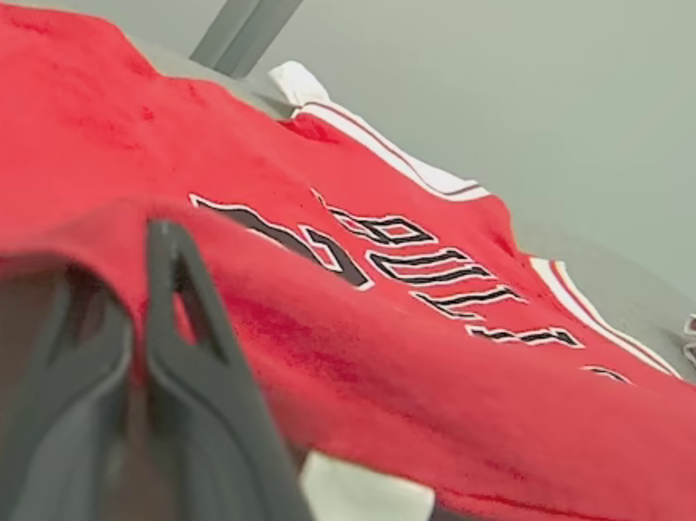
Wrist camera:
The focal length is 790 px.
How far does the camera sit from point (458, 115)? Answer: 97.1 cm
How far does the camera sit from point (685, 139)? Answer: 110.8 cm
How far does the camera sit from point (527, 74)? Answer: 95.7 cm
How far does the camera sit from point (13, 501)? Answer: 6.2 cm
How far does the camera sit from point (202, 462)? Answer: 7.2 cm
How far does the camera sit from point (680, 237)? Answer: 124.6 cm
